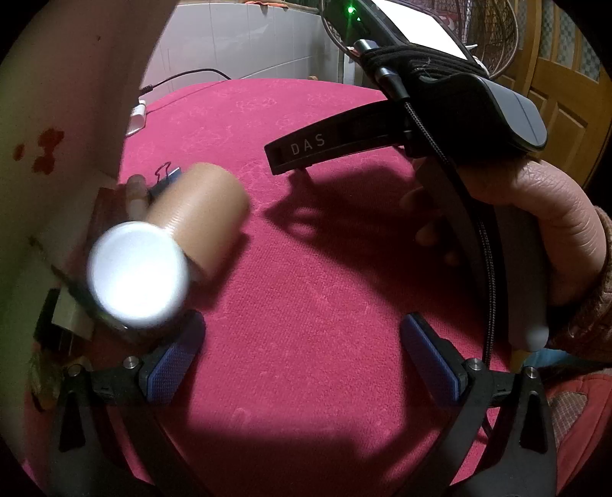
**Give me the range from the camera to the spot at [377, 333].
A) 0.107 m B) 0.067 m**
A

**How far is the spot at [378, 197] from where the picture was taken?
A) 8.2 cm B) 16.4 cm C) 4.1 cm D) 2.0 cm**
B

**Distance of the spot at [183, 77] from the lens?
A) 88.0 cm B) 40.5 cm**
B

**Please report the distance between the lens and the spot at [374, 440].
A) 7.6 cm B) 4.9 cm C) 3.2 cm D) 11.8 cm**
A

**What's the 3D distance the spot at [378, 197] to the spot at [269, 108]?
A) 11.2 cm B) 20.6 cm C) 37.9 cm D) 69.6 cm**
B

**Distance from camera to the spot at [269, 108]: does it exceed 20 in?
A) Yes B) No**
B

